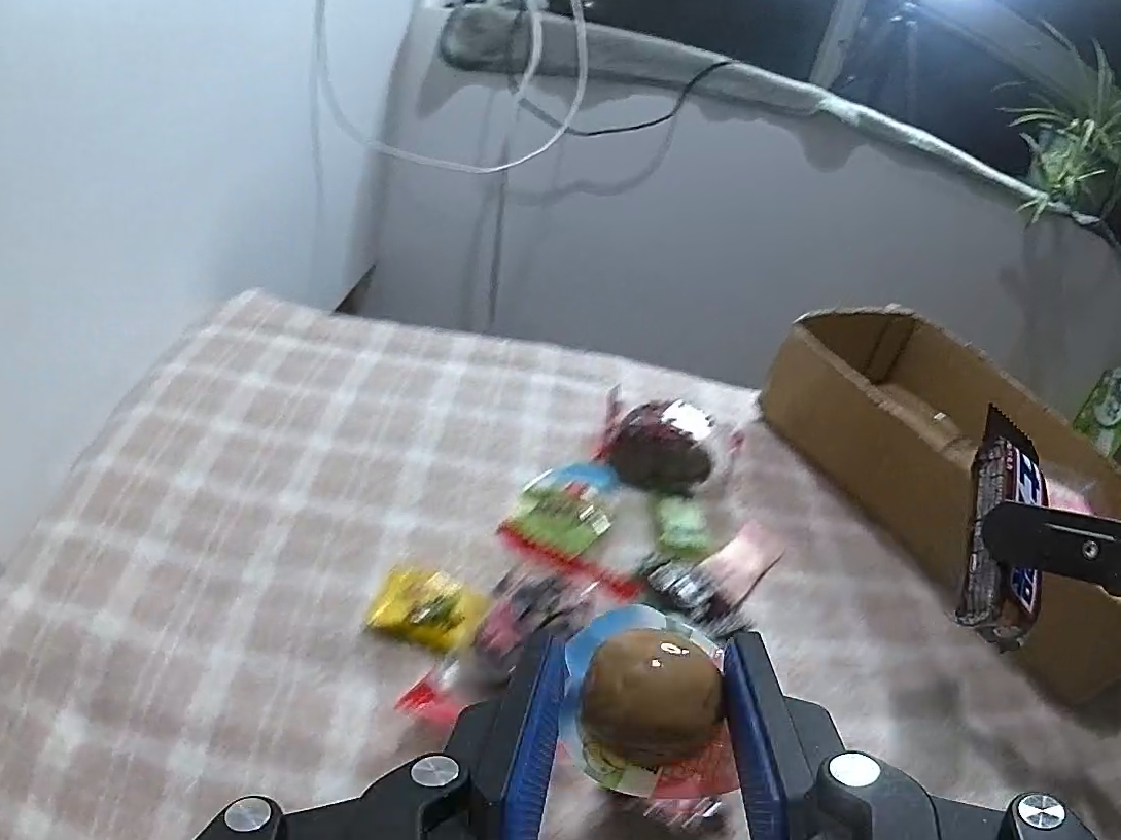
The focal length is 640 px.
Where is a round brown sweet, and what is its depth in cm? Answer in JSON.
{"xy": [653, 697], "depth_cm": 10.6}
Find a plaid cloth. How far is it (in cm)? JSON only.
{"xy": [167, 656], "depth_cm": 16.2}
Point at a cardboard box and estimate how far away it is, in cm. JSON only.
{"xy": [859, 386], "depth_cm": 30.1}
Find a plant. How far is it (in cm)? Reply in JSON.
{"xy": [1081, 144], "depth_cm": 59.1}
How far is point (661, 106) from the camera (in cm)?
61.0
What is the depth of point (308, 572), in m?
0.21
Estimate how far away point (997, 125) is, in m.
0.67
